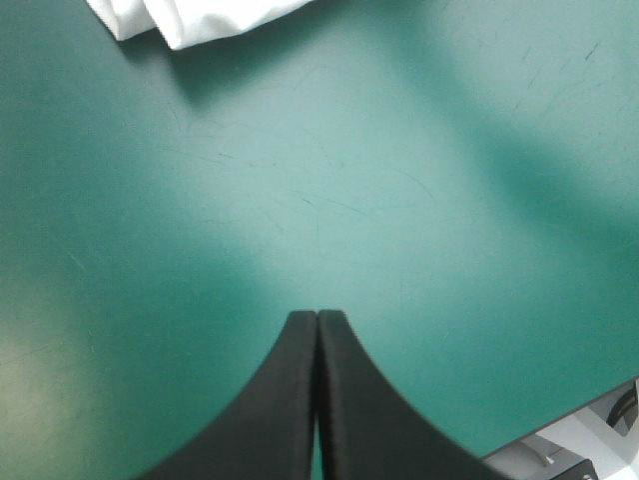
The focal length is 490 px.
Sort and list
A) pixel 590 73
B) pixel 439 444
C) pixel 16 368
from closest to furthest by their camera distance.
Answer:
pixel 439 444 < pixel 16 368 < pixel 590 73

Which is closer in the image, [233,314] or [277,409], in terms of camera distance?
[277,409]

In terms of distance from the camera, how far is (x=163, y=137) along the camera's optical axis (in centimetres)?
30.7

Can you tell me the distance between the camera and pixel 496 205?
34.3cm

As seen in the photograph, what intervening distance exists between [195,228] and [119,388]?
0.102 m

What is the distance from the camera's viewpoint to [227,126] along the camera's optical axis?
31.4 cm

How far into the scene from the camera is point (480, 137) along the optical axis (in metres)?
0.346

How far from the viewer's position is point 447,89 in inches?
13.59

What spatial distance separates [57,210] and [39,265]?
3.3cm

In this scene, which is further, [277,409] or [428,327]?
[428,327]

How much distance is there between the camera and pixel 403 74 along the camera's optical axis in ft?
1.116

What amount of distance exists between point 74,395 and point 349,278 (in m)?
0.175

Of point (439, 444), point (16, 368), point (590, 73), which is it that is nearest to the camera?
point (439, 444)

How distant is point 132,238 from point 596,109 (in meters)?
0.335

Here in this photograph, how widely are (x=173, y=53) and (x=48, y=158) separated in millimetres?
99

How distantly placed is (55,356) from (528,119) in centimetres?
34.2

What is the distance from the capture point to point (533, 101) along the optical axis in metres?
0.356

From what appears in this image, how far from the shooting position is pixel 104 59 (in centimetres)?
30.6

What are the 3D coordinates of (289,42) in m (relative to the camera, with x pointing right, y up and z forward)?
(-0.018, 0.114, 0.328)

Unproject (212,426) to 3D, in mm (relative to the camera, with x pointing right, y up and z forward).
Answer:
(-15, -30, 71)

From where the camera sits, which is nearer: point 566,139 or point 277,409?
point 277,409

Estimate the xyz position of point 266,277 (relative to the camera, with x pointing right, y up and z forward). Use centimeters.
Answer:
(-3.1, -3.9, 31.0)

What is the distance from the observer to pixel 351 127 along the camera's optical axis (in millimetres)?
330
